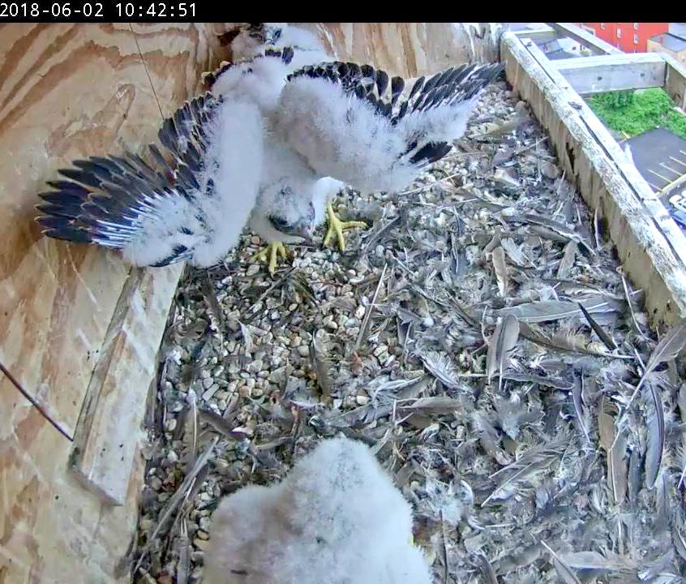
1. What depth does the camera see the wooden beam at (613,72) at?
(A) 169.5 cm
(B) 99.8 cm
A
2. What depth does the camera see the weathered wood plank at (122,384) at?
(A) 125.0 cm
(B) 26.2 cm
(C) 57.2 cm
A
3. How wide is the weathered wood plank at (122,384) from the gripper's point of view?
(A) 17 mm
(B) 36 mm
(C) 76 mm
C
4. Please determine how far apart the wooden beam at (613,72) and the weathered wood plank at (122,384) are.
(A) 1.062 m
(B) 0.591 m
A
